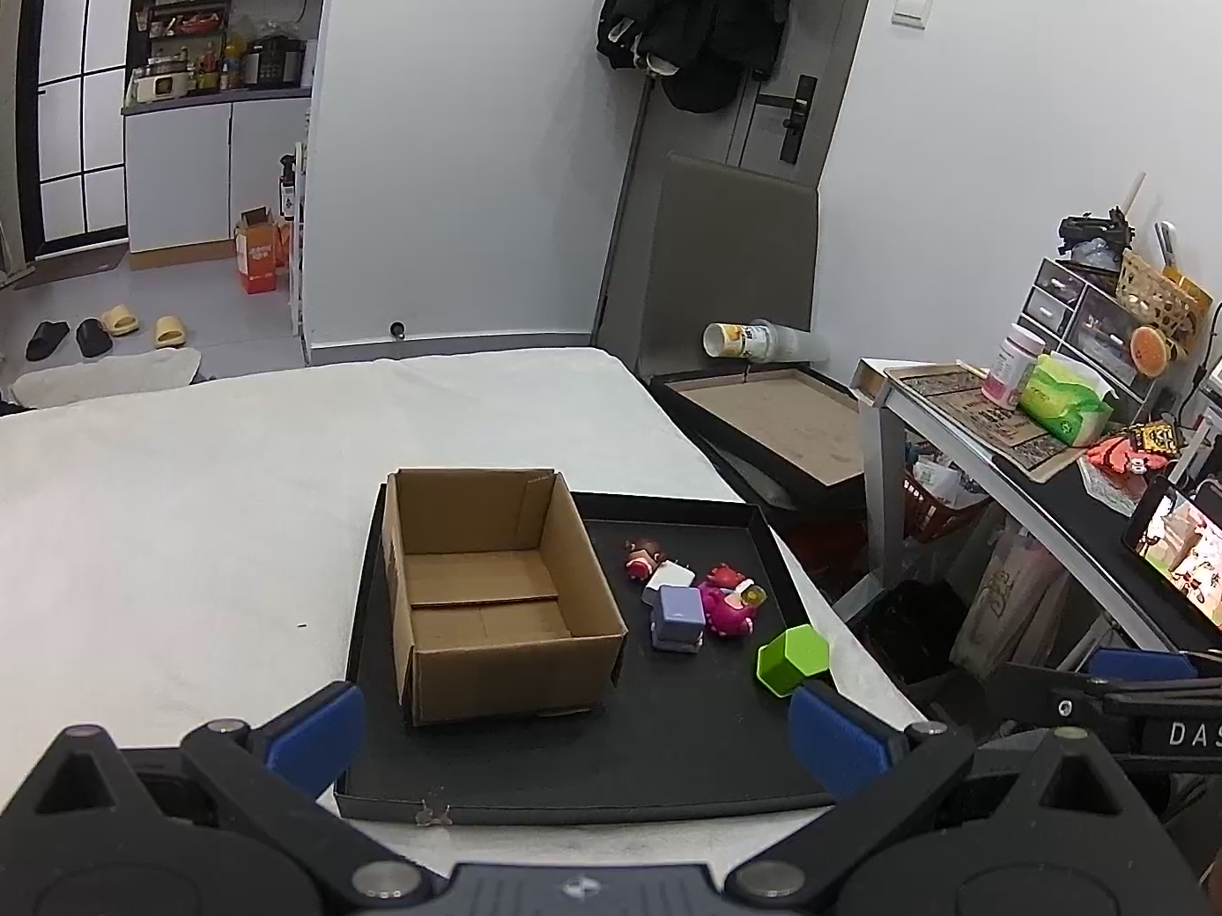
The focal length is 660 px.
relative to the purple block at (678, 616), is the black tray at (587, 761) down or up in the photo Down
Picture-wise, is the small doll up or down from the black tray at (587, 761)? Up
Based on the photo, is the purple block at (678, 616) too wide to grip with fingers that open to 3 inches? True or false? False
